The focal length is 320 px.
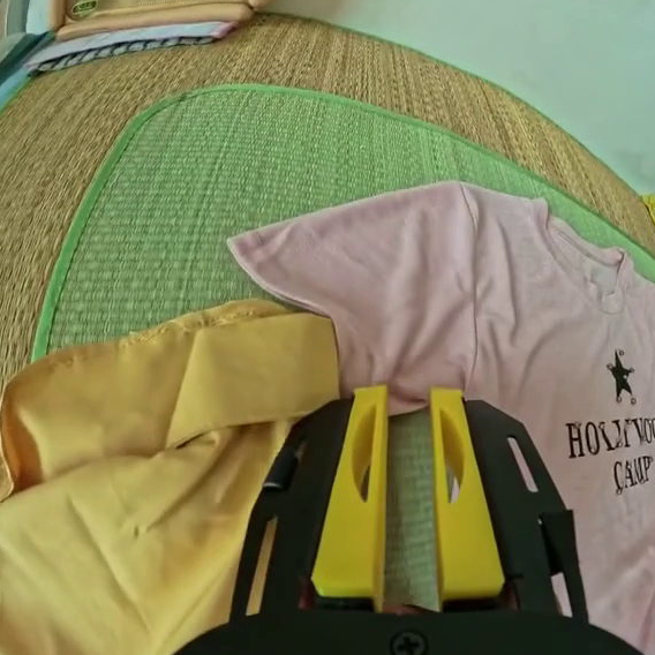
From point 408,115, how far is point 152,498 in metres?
0.39

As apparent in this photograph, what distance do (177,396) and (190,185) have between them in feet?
0.55

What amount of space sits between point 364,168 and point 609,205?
48.7cm

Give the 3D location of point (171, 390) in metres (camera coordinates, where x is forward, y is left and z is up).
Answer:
(0.127, 0.065, -0.022)

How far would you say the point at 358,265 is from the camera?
22.0 cm

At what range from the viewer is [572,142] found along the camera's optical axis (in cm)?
46.5

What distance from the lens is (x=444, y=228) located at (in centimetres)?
25.4

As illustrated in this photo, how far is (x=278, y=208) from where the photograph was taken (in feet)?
0.75

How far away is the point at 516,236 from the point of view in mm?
280

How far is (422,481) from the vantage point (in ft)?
0.56

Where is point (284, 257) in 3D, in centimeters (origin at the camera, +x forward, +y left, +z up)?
(21.2, 2.8, 4.5)

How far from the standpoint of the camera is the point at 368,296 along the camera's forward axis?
212 mm

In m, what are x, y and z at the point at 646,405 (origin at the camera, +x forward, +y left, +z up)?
(0.254, -0.380, -0.073)

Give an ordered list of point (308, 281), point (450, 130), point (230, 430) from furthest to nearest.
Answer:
point (450, 130)
point (308, 281)
point (230, 430)

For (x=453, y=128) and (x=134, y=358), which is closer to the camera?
(x=134, y=358)

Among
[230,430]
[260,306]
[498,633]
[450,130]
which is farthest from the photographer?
[450,130]

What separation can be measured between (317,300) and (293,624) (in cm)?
17.4

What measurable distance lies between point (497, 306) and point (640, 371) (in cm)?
25.7

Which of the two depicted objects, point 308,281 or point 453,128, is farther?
point 453,128

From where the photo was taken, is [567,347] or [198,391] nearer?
[198,391]

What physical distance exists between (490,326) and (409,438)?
11.0 cm

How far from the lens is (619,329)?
28.7 cm

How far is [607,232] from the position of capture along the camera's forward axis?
371 millimetres
